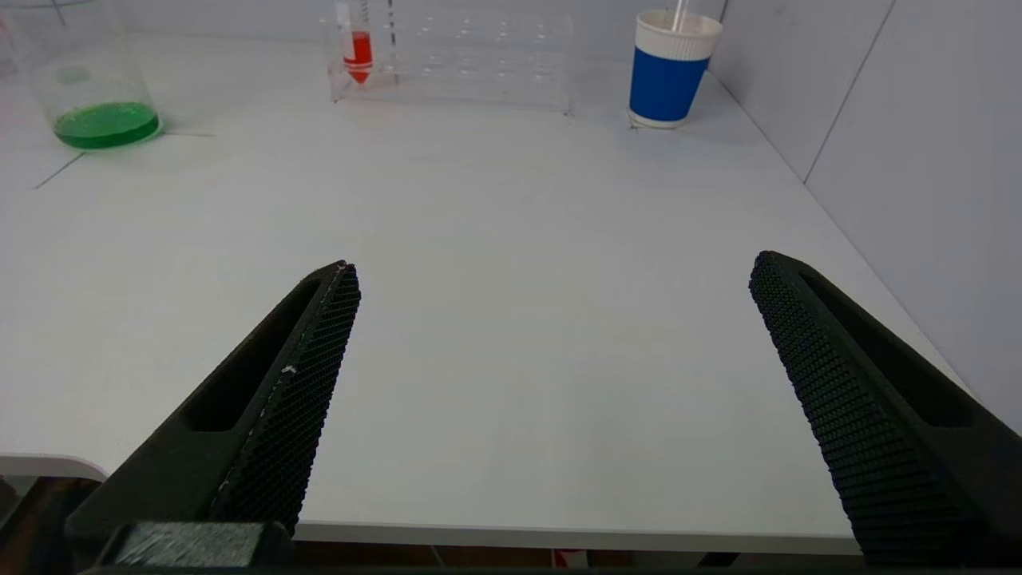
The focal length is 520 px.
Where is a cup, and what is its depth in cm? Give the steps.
Position in the image: (672, 53)
Opposite edges: (634, 66), (702, 73)
Size in pixels = sqrt((702 - 634)**2 + (73 - 66)**2) = 68 px
Actual size ~ 6.1 cm
Distance = focal length * actual size / size in pixels = 520 * 6.1 / 68 = 46.6 cm
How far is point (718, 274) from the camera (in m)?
0.34
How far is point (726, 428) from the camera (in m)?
0.25
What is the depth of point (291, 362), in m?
0.09
